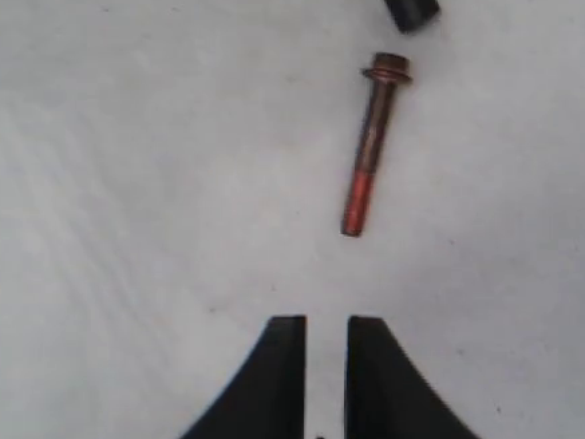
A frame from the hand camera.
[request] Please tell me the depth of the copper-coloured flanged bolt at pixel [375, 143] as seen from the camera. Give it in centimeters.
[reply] Around 27.0 centimeters.
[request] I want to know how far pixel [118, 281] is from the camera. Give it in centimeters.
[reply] 27.1 centimeters from the camera.
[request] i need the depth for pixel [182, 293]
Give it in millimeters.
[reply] Somewhere near 273 millimeters.
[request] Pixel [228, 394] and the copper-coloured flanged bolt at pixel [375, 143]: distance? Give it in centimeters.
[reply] About 19.3 centimeters apart.
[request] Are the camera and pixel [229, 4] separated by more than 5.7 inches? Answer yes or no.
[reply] Yes
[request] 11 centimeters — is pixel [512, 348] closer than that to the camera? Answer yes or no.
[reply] No
